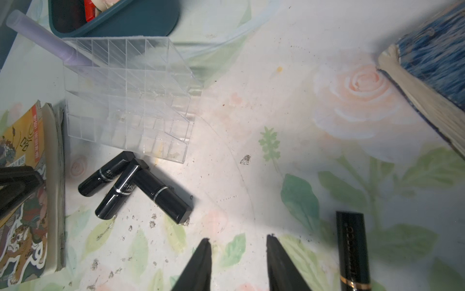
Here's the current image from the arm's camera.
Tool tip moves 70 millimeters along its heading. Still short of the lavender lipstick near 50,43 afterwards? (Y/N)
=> Y
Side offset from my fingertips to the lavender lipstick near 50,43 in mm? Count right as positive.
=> -175
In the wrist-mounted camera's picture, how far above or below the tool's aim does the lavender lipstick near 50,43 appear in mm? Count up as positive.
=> 104
